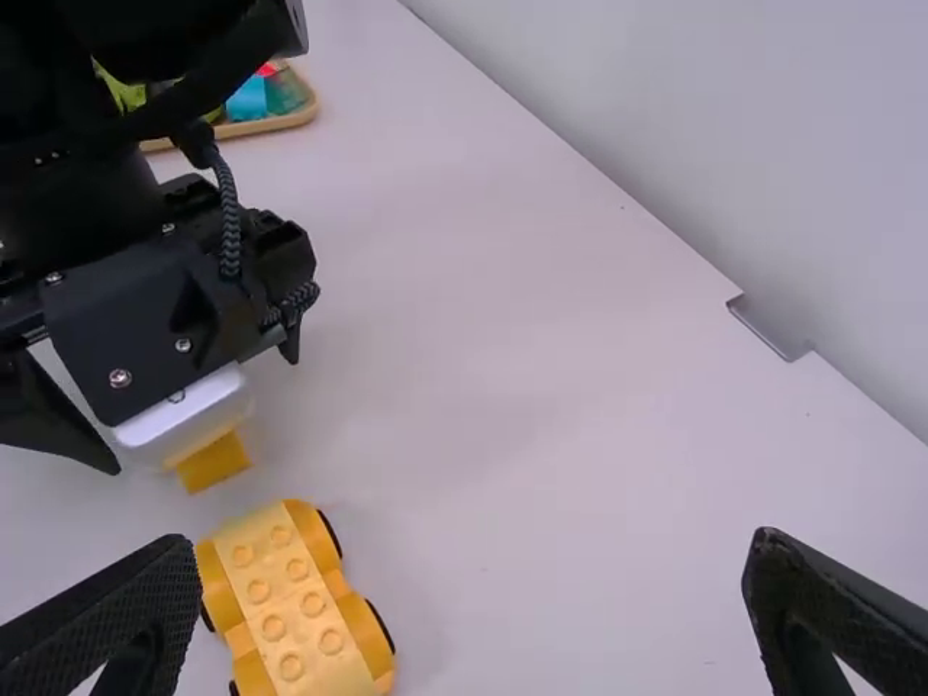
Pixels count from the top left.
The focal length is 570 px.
What's the range from the camera to the paler yellow studded block near <300, 634> in millimetres? Roughly is fine. Tell me briefly.

About 214 mm from the camera.

Left of the end effector or right of it, where's the paler yellow studded block near <300, 634>? Answer in a sentence.

I'd say left.

image from the wrist: is it up or down to get on the paler yellow studded block near <300, 634>
Tell me briefly.

Down.

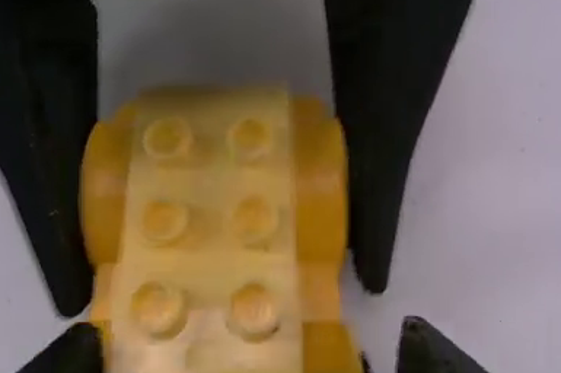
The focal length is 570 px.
What's the range from the camera to the paler yellow studded block near <216, 190> in millimetres? Roughly is fine. Tell me briefly.

About 106 mm from the camera.

image from the wrist: is it up or down to get on the paler yellow studded block near <216, 190>
Tell me briefly.

Up.

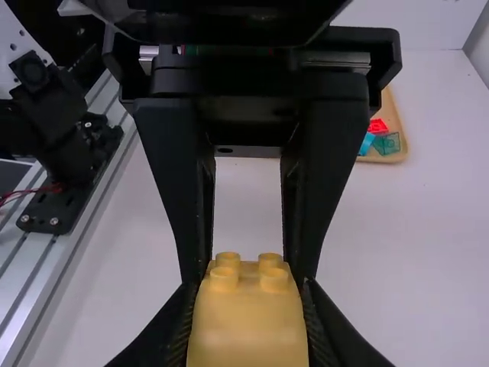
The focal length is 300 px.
What's the range from the camera to the paler yellow block near <248, 324> in millimetres? Roughly is fine. Tell me briefly.

About 81 mm from the camera.

